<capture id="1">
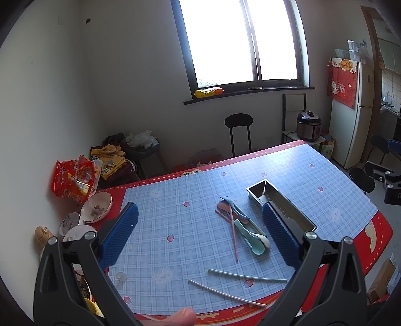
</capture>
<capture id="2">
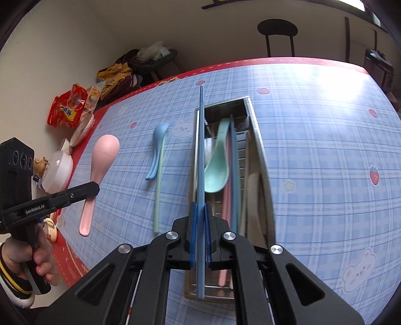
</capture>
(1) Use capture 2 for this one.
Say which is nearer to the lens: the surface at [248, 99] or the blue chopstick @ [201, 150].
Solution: the blue chopstick @ [201, 150]
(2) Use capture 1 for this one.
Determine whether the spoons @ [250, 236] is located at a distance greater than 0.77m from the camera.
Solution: no
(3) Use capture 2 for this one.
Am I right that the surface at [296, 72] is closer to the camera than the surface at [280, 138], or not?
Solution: no
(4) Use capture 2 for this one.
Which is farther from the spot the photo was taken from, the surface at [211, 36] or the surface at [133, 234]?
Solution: the surface at [211, 36]
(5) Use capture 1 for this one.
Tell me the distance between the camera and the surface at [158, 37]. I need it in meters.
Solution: 0.96m
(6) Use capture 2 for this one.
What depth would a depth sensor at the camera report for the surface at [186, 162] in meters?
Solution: 0.27m
